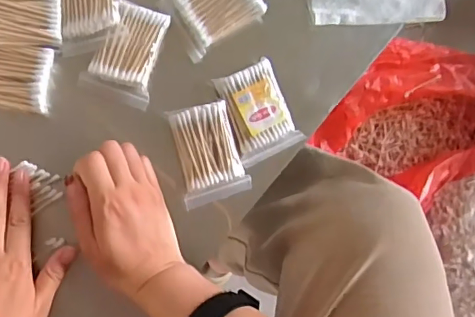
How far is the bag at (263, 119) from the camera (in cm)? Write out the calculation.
Edges: (237, 71), (275, 154)
Real size ≈ 8.7 cm
Apparent size = √((275 - 237)² + (154 - 71)²) = 91 px
Focal length ≈ 500 px
Distance = focal length · real size / apparent size = 500 · 8.7 / 91 = 47.8 cm
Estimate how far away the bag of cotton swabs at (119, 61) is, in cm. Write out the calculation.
Edges: (143, 6), (111, 98)
Real size ≈ 9.0 cm
Apparent size = √((143 - 111)² + (98 - 6)²) = 97 px
Distance = focal length · real size / apparent size = 500 · 9.0 / 97 = 46.4 cm
